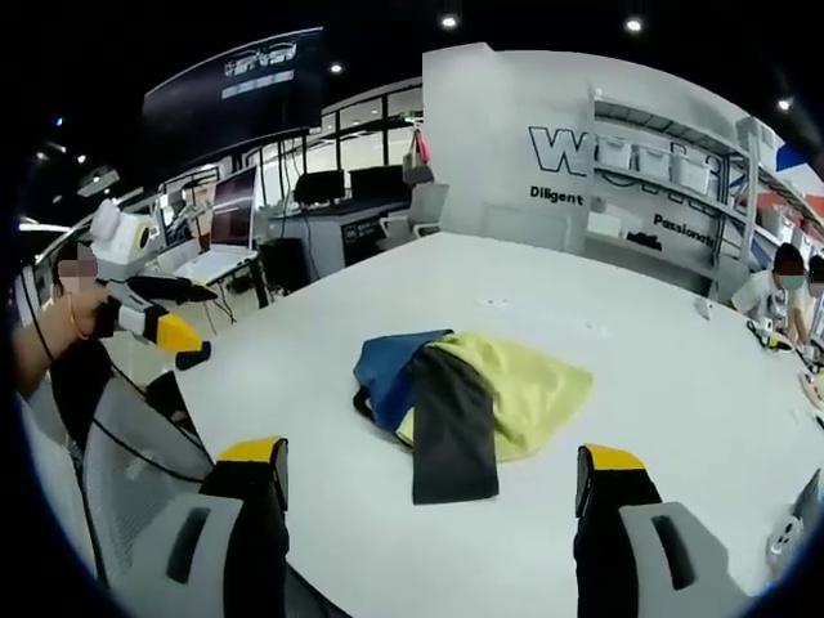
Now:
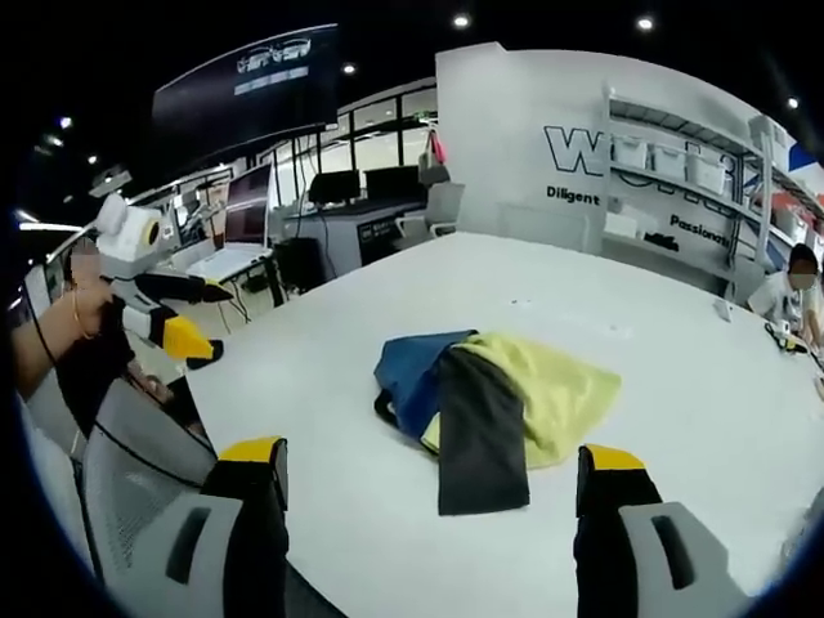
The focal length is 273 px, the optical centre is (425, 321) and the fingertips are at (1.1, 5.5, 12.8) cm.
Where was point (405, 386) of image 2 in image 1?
[382, 383]
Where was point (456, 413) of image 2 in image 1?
[429, 409]
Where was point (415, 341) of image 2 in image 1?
[393, 340]
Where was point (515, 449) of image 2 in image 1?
[485, 442]
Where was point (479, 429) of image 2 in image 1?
[451, 423]
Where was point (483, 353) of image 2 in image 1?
[456, 351]
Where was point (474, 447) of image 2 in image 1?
[446, 440]
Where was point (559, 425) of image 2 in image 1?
[530, 421]
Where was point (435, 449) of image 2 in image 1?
[410, 443]
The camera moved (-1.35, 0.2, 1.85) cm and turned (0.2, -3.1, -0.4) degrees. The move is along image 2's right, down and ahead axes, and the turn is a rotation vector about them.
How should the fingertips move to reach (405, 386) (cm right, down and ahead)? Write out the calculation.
Same point in image 1: (382, 383)
Lens distortion: small
Corrected for the turn = (382, 383) rotated by (-0.2, 3.1, 0.4) degrees = (397, 383)
Shift in x = 397 - 405 = -8 px, too small to triangulate
Depth ≈ 29.2 cm
Right of the camera ≈ -2.2 cm
Down from the camera ≈ 7.1 cm
From the fingertips = (right, down, depth) - fingertips = (-2.2, 7.1, 29.2) - (1.1, 5.5, 12.8) = (-3.3, 1.6, 16.4) cm
Between the fingers? no
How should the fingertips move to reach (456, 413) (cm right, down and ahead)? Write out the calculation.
Same point in image 1: (429, 409)
Lens distortion: too large to triangulate
Depth ≈ 28.2 cm
Right of the camera ≈ 3.3 cm
Down from the camera ≈ 10.0 cm
From the fingertips = (right, down, depth) - fingertips = (3.3, 10.0, 28.2) - (1.1, 5.5, 12.8) = (2.2, 4.5, 15.4) cm
Between the fingers? no
